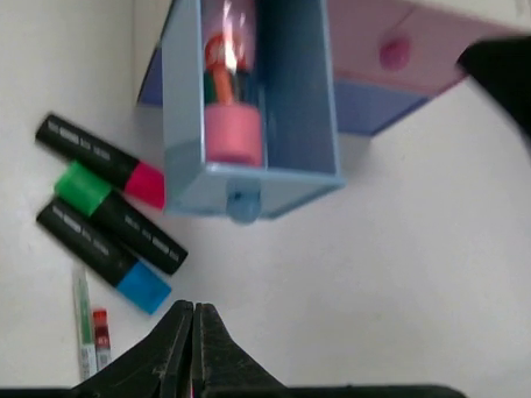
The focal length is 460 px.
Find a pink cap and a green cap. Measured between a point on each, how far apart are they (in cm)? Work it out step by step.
Pink cap: pixel (144, 185), depth ~ 33.3 cm
Green cap: pixel (80, 187), depth ~ 31.7 cm
Difference across the image ~ 4.3 cm
Depth difference = 33.3 - 31.7 = 1.6 cm
Total distance = sqrt(difference across the image**2 + depth difference**2) = sqrt(4.3**2 + 1.6**2) = 4.6 cm
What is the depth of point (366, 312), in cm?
39.5
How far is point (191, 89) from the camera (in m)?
0.21
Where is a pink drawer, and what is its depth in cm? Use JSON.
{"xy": [398, 44], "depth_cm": 29.2}
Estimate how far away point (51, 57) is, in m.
0.34
